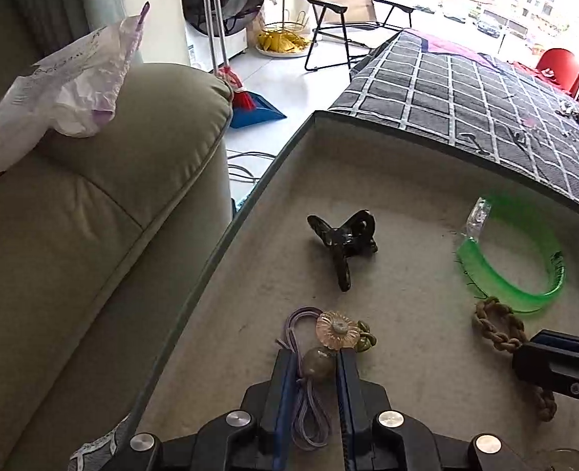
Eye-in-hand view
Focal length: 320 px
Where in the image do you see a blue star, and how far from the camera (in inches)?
Not in view.

From the camera's viewpoint, is the spot at pixel (270, 20) closer in than the beige felt-lined tray at pixel (417, 173)?
No.

Locate a sofa and estimate the distance from the camera (inches).
(59, 234), 11.7 in

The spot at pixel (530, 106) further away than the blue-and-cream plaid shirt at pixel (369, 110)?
Not in the image.

